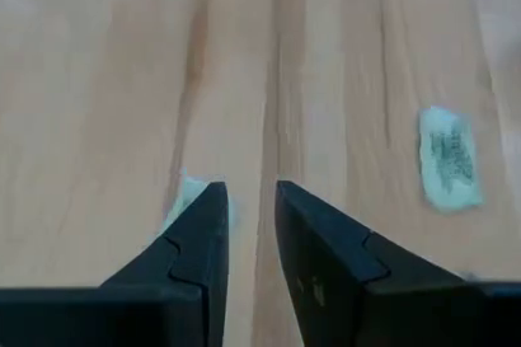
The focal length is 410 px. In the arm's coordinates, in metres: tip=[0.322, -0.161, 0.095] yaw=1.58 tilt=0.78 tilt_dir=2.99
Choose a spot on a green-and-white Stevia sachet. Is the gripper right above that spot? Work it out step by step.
Green-and-white Stevia sachet: at (451, 186)
Where the gripper would land: (202, 243)
Offset right in the image ≈ 0.131 m
Offset up in the image ≈ 0.029 m
Image right, in the arm's axes = (cos(yaw), sin(yaw)) = (cos(1.58), sin(1.58)) = (-0.009, 1.000)
Image up, in the arm's axes = (-sin(yaw), cos(yaw)) = (-1.000, -0.009)
Move = offset right * image right + offset up * image up = 0.131 * (-0.009, 1.000) + 0.029 * (-1.000, -0.009) = (-0.030, 0.131) m
Target = tip + move = (0.322, -0.161) + (-0.030, 0.131) = (0.292, -0.030) m
Distance to move = sqrt((-0.030)^2 + 0.131^2) = 0.134 m
Lined up (within 0.02 m)? 0.134 >= 0.02, so no
